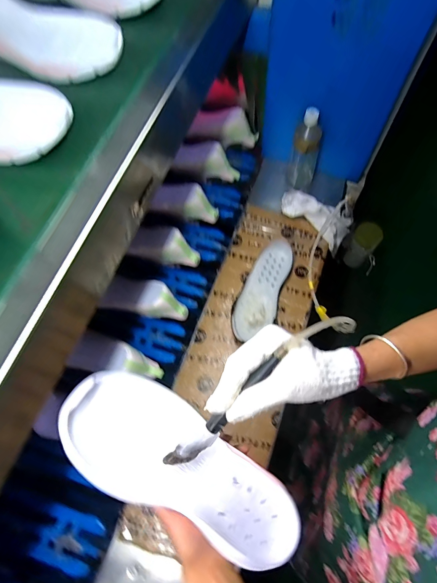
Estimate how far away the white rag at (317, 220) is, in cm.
77.5
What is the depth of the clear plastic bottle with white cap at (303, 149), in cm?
75.8
